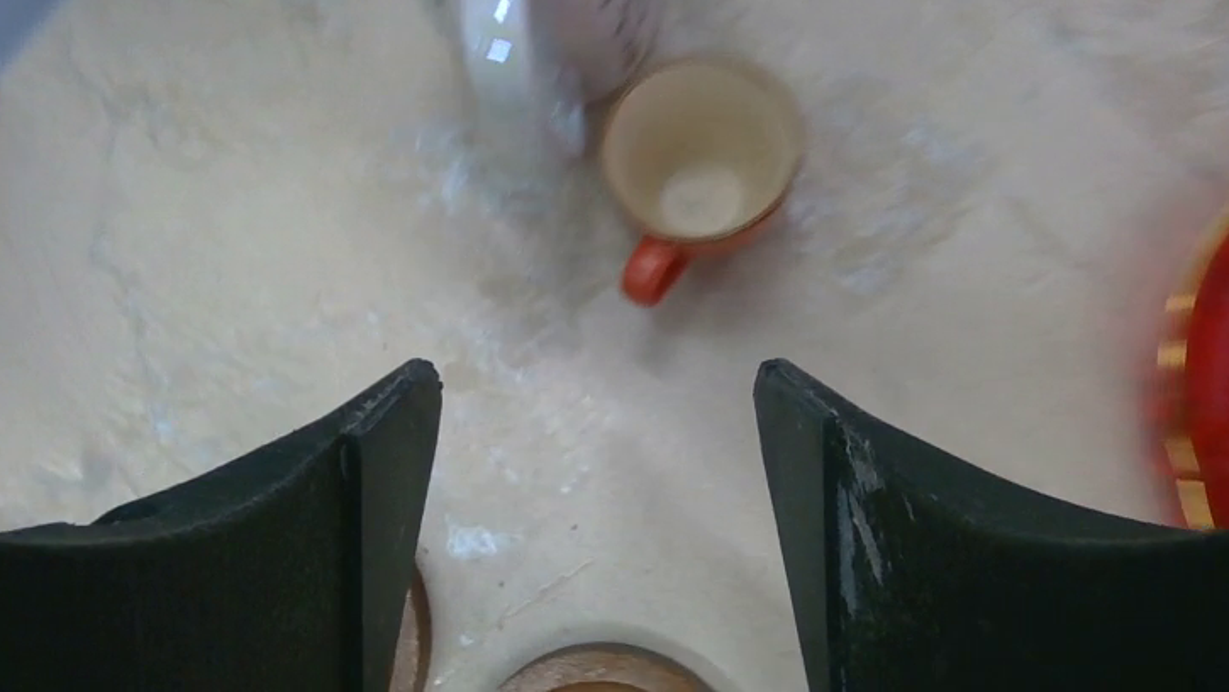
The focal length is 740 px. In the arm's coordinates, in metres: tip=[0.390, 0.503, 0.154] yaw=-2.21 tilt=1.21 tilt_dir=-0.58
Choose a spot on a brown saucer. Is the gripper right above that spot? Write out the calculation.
Brown saucer: pixel (599, 658)
Going straight down, the gripper lands at: (652, 444)
Gap right in the picture ≈ -0.021 m
Gap up in the picture ≈ -0.074 m
Picture right, in the arm's axes = (cos(yaw), sin(yaw)) = (cos(-2.21), sin(-2.21)) = (-0.597, -0.803)
Picture up, in the arm's axes = (-sin(yaw), cos(yaw)) = (0.803, -0.597)
Move = gap right × picture right + gap up × picture up = -0.021 × (-0.597, -0.803) + (-0.074) × (0.803, -0.597) = (-0.047, 0.061) m
Target = tip + move = (0.390, 0.503) + (-0.047, 0.061) = (0.343, 0.564) m
Length of the move = √((-0.047)² + 0.061²) = 0.077 m
Lined up (within 0.02 m)? 0.077 ≥ 0.02, so no
